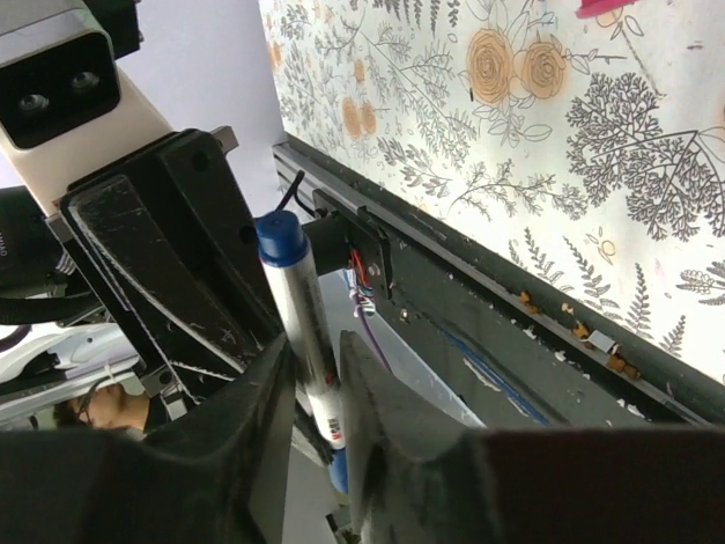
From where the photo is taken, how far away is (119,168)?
0.564ft

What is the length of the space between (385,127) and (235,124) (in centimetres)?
42.6

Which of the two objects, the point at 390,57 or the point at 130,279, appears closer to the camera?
the point at 130,279

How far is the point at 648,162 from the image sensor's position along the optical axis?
21.2cm

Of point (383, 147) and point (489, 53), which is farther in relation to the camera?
point (383, 147)

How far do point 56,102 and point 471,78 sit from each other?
223mm

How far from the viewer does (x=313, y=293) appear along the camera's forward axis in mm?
109

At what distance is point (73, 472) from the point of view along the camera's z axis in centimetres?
3.0

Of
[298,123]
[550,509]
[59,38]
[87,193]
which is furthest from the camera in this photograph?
[298,123]

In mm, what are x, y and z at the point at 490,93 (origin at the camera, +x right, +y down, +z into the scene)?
(71, -100, 286)

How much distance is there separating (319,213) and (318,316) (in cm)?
51.4

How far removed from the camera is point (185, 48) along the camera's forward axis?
693 mm

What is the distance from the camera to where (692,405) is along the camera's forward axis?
0.831 ft

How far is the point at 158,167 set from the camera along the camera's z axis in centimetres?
17.9

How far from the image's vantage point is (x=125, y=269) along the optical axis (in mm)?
165

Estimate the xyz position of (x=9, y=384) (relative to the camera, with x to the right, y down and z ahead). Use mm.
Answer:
(-323, 103, 428)

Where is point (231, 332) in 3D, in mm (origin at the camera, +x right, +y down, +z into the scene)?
(-46, 21, 171)

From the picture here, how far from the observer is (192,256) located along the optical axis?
0.596ft

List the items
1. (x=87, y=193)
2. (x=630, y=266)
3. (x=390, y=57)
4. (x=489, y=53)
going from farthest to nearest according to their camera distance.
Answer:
(x=390, y=57), (x=489, y=53), (x=630, y=266), (x=87, y=193)

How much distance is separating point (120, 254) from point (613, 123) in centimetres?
20.5

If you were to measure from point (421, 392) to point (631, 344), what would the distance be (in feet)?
0.95

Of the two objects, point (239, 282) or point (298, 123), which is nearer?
point (239, 282)

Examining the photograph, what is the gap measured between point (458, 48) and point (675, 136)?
0.14 m
